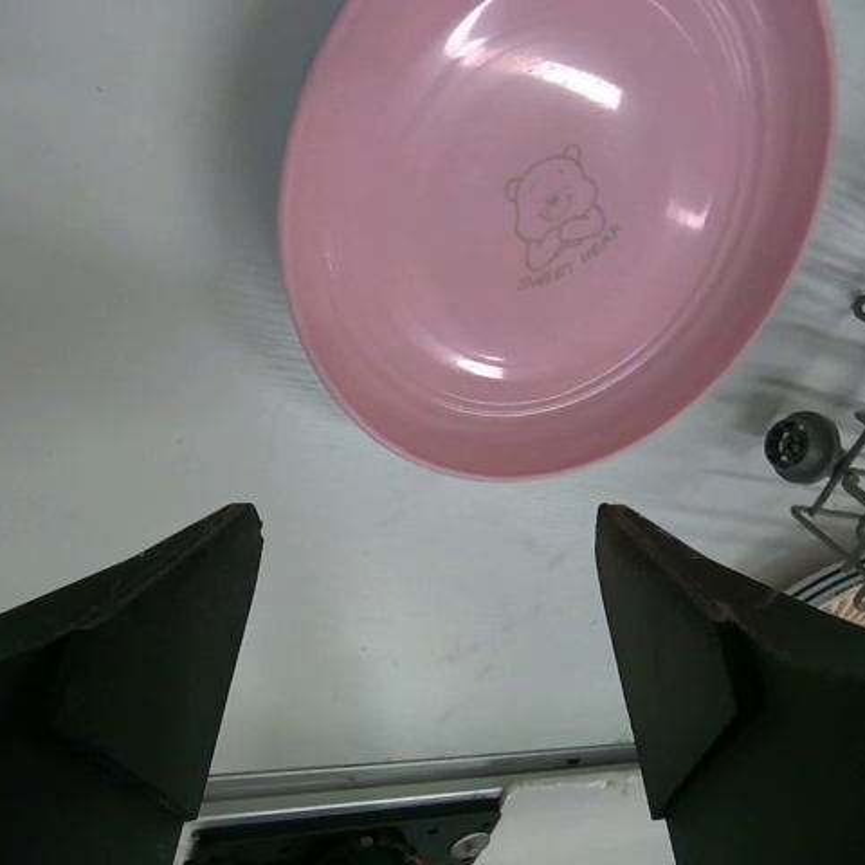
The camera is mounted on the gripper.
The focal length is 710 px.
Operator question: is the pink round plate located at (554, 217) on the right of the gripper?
yes
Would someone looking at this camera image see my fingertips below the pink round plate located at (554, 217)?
yes
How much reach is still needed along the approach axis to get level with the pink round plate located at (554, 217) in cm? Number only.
13.9
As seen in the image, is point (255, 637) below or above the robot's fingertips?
below
